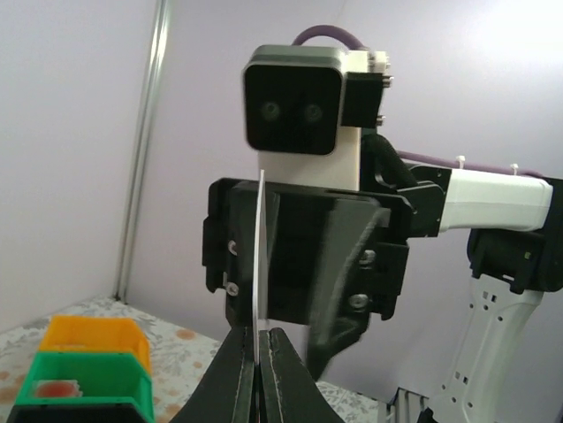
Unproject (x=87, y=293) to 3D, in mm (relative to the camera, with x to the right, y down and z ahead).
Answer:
(-478, 202, 905)

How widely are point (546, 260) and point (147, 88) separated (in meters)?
0.86

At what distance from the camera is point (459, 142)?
76.0cm

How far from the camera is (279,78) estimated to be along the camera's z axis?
0.519 ft

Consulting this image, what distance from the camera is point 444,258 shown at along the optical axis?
0.79 m

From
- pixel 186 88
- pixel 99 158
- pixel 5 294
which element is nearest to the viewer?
pixel 5 294

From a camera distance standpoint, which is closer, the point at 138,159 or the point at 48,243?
the point at 48,243

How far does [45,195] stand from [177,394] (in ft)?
1.49

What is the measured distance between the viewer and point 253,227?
15.3 cm

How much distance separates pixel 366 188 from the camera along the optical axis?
27.9 cm

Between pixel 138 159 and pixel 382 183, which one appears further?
pixel 138 159

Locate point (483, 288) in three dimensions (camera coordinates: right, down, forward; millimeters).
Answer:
(237, 91, 469)

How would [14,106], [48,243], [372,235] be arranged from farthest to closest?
1. [48,243]
2. [14,106]
3. [372,235]

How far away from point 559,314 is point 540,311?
3.0 cm

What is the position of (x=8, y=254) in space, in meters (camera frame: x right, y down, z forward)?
(-0.510, 0.080, 0.669)

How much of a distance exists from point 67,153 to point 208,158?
12.19 inches

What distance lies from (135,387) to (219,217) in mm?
526

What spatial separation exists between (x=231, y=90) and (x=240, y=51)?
8.9cm

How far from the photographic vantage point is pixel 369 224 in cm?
16.0

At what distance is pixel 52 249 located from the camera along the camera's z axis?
0.77 meters

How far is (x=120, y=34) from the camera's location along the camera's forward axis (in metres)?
0.80

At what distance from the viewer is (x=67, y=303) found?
849 millimetres

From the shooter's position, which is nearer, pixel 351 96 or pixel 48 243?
pixel 351 96
